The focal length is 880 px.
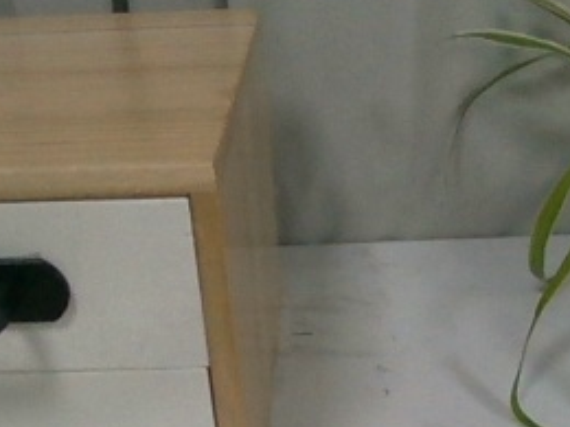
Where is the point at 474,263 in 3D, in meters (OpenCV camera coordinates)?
(0.150, 0.040, 0.685)

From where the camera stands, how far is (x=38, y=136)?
14.21 inches

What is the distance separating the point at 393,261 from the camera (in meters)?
0.696

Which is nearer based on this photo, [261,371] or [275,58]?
[261,371]

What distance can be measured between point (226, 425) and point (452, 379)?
21.4 centimetres

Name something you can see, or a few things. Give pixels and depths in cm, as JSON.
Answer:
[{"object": "drawer", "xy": [130, 272], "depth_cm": 34.5}]

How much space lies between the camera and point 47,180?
0.329 m

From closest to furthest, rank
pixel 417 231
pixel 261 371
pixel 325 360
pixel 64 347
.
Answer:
pixel 64 347 → pixel 261 371 → pixel 325 360 → pixel 417 231

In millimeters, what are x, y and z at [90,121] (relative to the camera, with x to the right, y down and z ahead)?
(-81, -38, 375)

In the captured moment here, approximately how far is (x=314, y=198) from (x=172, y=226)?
0.373m

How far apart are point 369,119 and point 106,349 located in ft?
1.162

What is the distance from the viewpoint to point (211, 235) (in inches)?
13.22

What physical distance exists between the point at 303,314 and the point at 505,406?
0.554 feet

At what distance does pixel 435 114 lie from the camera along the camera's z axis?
0.659 metres

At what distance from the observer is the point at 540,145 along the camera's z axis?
2.195ft

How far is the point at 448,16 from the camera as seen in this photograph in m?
0.621

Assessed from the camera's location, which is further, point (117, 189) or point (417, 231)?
point (417, 231)

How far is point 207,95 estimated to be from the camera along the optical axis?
1.323 feet
